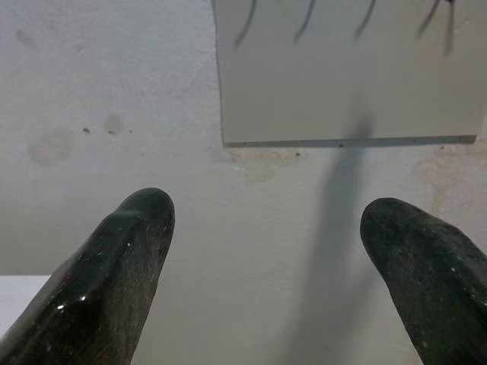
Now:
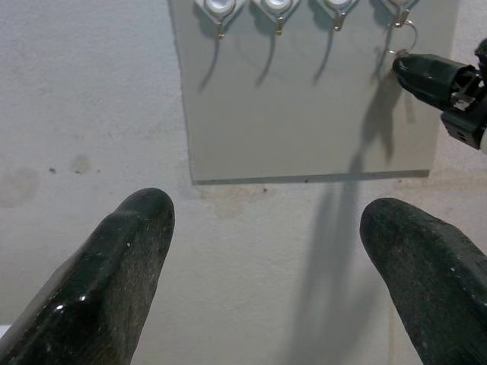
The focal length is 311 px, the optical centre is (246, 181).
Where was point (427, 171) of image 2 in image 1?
[473, 137]
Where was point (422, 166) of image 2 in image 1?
[468, 132]
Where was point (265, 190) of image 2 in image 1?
[297, 154]
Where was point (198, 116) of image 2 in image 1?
[232, 75]
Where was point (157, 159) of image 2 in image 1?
[189, 119]
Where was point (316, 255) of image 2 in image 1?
[347, 224]
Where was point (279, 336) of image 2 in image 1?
[305, 306]
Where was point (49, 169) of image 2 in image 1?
[83, 129]
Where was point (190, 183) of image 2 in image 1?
[221, 145]
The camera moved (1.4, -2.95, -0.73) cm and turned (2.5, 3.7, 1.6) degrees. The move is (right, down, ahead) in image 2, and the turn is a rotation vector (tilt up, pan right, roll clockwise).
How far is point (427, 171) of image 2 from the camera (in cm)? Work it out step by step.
In image 1: (473, 137)
Lens distortion: small
With the camera's turn undone = (473, 137) rotated by (-2.5, -3.7, -1.6) degrees = (441, 147)
Parallax in y = 147 - 171 = -24 px
Pixels from centre = 147 - 181 = -34 px
Depth = (focal length · move down - pixels from centre · move ahead) / parallax = (311 · (-2.95) - (-34) · (-0.73)) / (-24) = (-917.45 - 24.82) / (-24) = -942.27 / (-24) = 39.3 cm
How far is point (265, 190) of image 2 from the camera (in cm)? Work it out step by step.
In image 1: (297, 154)
Lens distortion: small
With the camera's turn undone = (297, 154) rotated by (-2.5, -3.7, -1.6) degrees = (276, 167)
Parallax in y = 167 - 190 = -23 px
Pixels from centre = 167 - 181 = -14 px
Depth = (focal length · move down - pixels from centre · move ahead) / parallax = (311 · (-2.95) - (-14) · (-0.73)) / (-23) = (-917.45 - 10.22) / (-23) = -927.67 / (-23) = 40.3 cm
